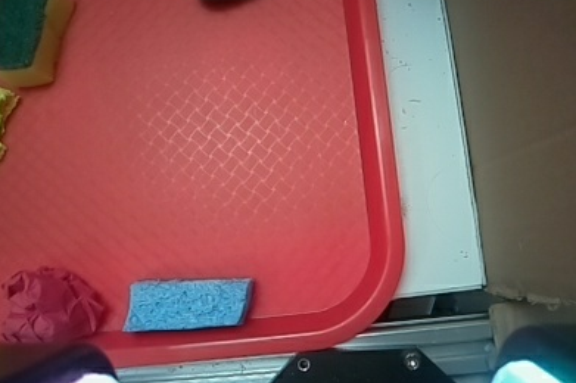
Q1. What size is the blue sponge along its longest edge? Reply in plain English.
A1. I make the blue sponge about 67 mm.

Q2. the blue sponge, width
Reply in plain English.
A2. About 27 mm across.

